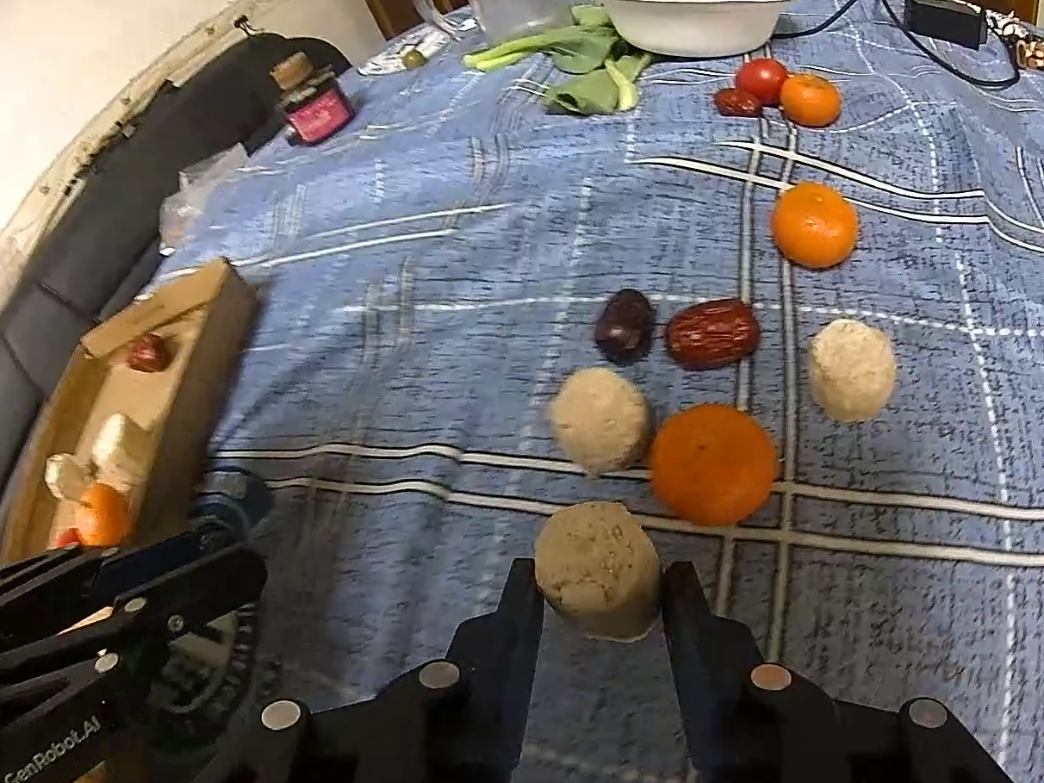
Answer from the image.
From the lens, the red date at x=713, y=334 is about 6.3 in away.
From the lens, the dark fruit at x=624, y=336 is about 6.7 in away.
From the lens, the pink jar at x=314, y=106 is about 13.9 in away.
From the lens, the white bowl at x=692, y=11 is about 9.3 in away.
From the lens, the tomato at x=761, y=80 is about 9.1 in away.
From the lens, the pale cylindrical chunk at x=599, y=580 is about 4.1 in away.
